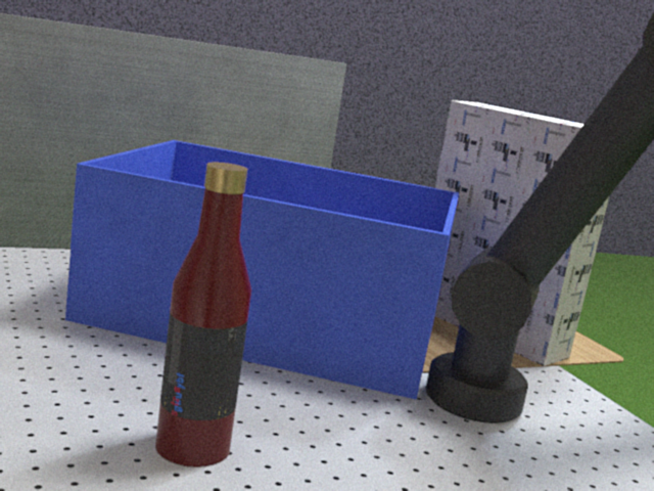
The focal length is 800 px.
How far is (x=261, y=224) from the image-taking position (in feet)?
2.581

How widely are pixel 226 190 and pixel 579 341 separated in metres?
0.642

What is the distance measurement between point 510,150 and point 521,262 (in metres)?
0.248

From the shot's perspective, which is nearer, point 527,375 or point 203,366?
point 203,366

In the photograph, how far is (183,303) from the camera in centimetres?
59.0

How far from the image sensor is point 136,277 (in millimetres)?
826

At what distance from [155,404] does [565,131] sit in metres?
0.534

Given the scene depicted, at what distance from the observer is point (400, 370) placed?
0.792 meters

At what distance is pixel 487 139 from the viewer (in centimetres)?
97.7

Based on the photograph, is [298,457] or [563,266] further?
[563,266]

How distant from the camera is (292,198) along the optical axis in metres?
1.039

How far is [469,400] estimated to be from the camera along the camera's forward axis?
0.766 meters

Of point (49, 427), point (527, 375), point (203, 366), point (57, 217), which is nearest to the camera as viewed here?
point (203, 366)

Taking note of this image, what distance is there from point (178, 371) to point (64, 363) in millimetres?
208

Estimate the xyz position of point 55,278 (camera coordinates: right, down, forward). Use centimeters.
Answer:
(-33.3, 4.1, 98.2)

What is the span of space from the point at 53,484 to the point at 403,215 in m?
0.572

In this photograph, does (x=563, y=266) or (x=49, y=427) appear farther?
(x=563, y=266)

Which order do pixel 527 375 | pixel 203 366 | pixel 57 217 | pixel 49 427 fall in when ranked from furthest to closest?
pixel 57 217
pixel 527 375
pixel 49 427
pixel 203 366

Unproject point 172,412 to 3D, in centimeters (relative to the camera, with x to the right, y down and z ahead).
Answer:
(-11.8, 12.8, 61.2)

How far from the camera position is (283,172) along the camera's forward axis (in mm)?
1034

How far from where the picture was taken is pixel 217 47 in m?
1.429

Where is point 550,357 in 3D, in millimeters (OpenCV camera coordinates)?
(263, 132, 944)

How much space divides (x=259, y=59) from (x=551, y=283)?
0.767m
